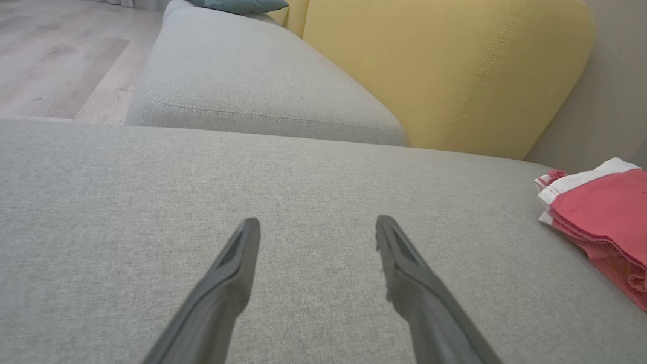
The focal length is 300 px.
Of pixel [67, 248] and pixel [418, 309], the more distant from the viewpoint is pixel [67, 248].
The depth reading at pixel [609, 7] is 65.0 centimeters.
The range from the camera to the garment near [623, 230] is 27.2 centimeters.
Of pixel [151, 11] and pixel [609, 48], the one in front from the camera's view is pixel [609, 48].
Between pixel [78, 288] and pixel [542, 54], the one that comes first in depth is pixel [78, 288].
